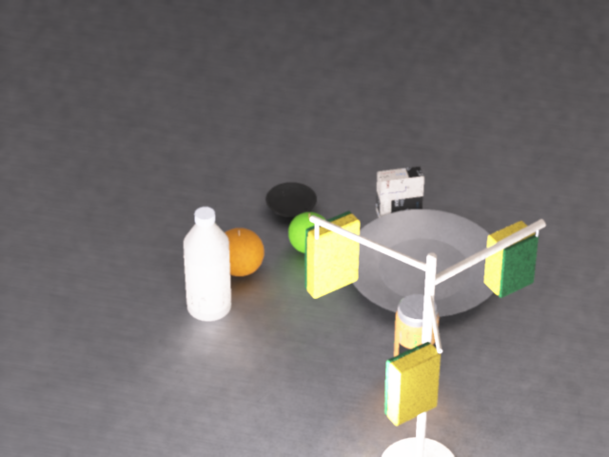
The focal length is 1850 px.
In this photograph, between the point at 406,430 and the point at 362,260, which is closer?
the point at 406,430

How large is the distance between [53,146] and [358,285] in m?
0.637

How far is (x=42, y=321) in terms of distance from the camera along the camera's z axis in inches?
113.62

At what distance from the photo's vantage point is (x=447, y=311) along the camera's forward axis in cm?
287.6

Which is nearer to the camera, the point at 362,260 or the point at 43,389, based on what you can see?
the point at 43,389

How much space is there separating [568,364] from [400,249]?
0.353m

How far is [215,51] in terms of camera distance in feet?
11.183

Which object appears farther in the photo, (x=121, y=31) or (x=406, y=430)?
(x=121, y=31)

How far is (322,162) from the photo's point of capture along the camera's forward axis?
317.3cm

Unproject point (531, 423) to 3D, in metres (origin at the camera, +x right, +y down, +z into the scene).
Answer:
(0.334, 0.287, 2.728)

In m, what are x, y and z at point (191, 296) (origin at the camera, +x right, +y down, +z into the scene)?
(-0.175, 0.105, 2.866)

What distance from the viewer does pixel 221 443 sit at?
106.25 inches

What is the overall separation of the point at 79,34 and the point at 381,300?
0.905 meters

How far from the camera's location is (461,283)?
294.4cm

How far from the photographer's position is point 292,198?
309.7 centimetres

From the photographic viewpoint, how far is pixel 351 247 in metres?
2.501

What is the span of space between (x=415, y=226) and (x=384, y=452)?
495mm
